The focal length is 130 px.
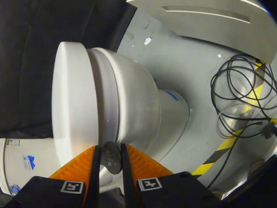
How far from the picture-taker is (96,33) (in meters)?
0.945

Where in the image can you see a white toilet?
(128,98)

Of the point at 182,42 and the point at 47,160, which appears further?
the point at 182,42

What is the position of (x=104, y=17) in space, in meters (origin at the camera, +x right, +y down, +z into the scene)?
(-0.258, -0.904, 0.875)

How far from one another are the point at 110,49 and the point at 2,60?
103.1cm

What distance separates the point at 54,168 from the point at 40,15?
1116 mm

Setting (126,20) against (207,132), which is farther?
(126,20)

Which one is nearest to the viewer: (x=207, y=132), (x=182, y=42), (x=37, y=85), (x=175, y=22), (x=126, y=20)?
(x=175, y=22)

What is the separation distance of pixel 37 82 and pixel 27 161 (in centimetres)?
82.3

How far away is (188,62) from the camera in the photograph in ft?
1.685

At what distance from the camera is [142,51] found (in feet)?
2.439

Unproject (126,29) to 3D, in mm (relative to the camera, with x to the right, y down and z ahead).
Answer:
(-72, -754, 963)

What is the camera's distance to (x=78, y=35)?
84.3cm

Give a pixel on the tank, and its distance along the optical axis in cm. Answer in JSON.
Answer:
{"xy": [29, 164], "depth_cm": 30.1}

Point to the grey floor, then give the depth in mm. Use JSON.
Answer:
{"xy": [188, 62], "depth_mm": 516}

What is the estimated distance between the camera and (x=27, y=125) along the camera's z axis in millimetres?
939

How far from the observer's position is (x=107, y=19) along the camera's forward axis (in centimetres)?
91.3

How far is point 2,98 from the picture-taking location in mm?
601

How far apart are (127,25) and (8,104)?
4.594 ft

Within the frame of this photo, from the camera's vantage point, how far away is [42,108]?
98.2 cm
